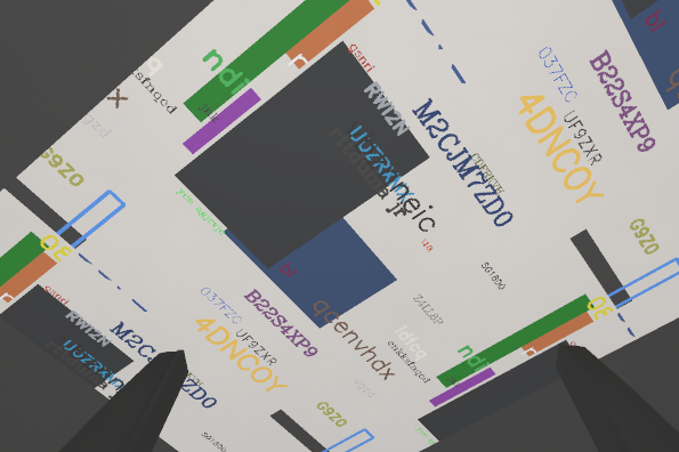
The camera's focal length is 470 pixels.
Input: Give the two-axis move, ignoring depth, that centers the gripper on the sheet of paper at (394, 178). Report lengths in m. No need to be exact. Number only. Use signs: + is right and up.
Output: 0.01, 0.02
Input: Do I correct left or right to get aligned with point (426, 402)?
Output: right
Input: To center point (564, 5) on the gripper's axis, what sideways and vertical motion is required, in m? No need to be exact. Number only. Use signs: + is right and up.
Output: 0.06, 0.08
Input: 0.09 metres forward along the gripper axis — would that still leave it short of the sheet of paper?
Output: No.
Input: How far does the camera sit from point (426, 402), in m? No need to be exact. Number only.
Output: 0.22
